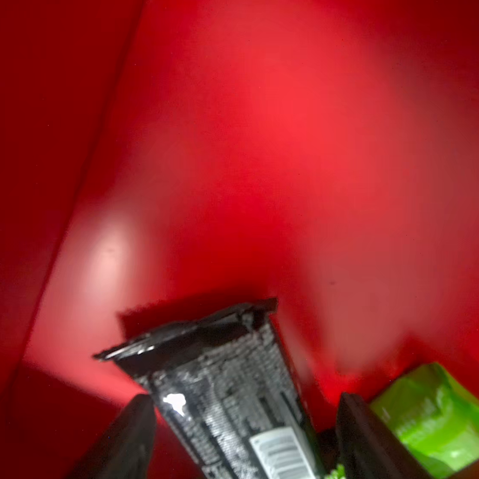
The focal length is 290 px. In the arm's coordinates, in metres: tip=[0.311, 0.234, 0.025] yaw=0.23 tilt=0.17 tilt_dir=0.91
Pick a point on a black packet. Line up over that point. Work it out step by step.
Black packet: at (219, 369)
Going straight down, the gripper lands at: (246, 408)
Error right in the image ≈ -0.009 m
Error up in the image ≈ 0.022 m
Image right, in the arm's axes = (cos(yaw), sin(yaw)) = (cos(0.23), sin(0.23)) = (0.974, 0.228)
Image up, in the arm's axes = (-sin(yaw), cos(yaw)) = (-0.228, 0.974)
Move = error right × image right + error up × image up = -0.009 × (0.974, 0.228) + 0.022 × (-0.228, 0.974) = (-0.014, 0.019) m
Target = tip + move = (0.311, 0.234) + (-0.014, 0.019) = (0.297, 0.253) m
Distance to move = √((-0.014)² + 0.019²) = 0.024 m
Lined up to begin with (within 0.02 m)? 0.024 ≥ 0.02, so no
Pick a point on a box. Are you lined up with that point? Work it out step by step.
Box: at (285, 124)
Going straight down, the gripper lands at: (246, 408)
Error right in the image ≈ 0.010 m
Error up in the image ≈ 0.081 m
Image right, in the arm's axes = (cos(yaw), sin(yaw)) = (cos(0.23), sin(0.23)) = (0.974, 0.228)
Image up, in the arm's axes = (-sin(yaw), cos(yaw)) = (-0.228, 0.974)
Move = error right × image right + error up × image up = 0.010 × (0.974, 0.228) + 0.081 × (-0.228, 0.974) = (-0.009, 0.081) m
Target = tip + move = (0.311, 0.234) + (-0.009, 0.081) = (0.302, 0.315) m
Distance to move = √((-0.009)² + 0.081²) = 0.081 m
Lined up (within 0.02 m)? 0.081 ≥ 0.02, so no
